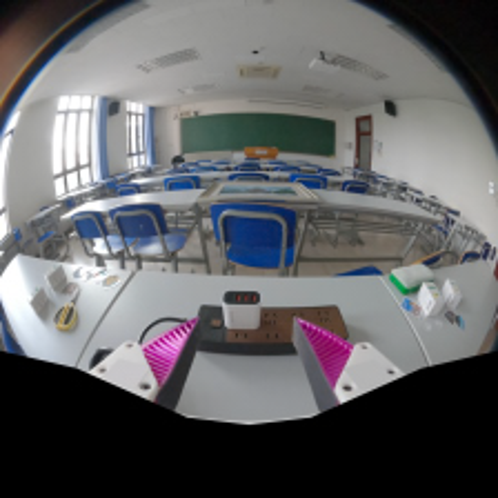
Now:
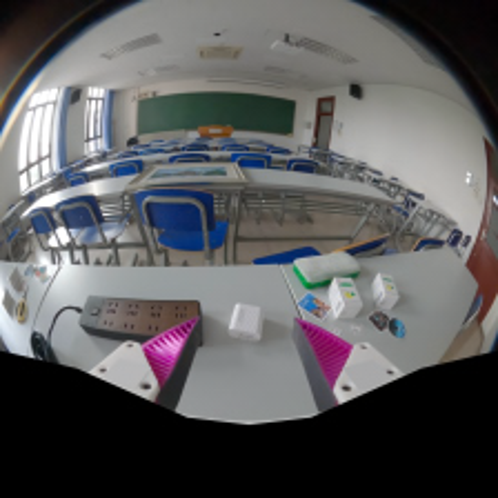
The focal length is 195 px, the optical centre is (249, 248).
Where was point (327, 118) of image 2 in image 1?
[367, 138]
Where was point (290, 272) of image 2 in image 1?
[388, 281]
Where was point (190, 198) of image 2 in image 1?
[272, 214]
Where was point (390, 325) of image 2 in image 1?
[456, 320]
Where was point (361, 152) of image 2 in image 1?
[401, 171]
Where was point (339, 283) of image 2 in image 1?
[427, 286]
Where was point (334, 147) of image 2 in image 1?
[376, 168]
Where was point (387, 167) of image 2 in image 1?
[427, 187]
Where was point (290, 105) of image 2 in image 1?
[330, 125]
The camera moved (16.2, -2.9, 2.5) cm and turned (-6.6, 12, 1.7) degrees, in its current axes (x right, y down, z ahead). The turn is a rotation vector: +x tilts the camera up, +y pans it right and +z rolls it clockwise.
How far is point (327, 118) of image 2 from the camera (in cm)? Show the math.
Same point in image 1: (367, 138)
Lens distortion: too large to triangulate
Depth ≈ 483.8 cm
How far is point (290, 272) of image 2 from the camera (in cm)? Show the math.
Same point in image 1: (388, 281)
Lens distortion: too large to triangulate
Depth ≈ 42.4 cm
